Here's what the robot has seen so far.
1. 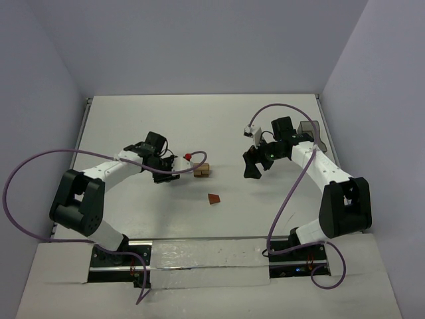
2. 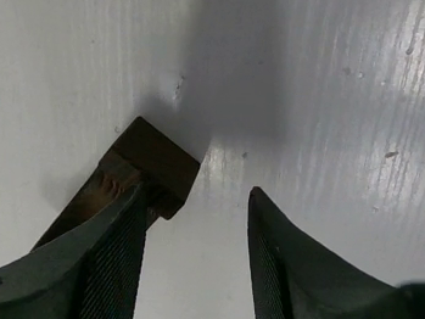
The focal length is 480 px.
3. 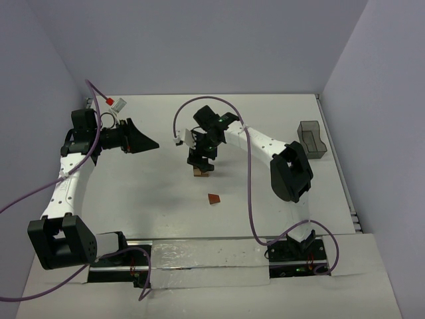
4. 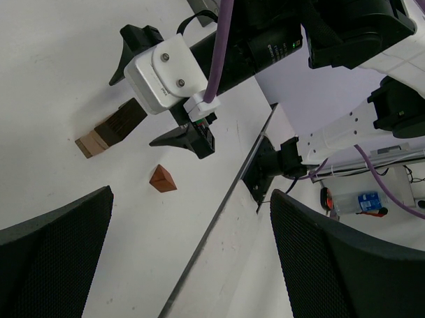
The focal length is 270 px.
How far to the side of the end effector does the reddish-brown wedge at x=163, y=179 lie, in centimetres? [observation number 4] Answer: left: 5.5
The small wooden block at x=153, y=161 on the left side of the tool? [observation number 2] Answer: yes
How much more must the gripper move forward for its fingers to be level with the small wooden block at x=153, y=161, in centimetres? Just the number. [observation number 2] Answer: 1.6
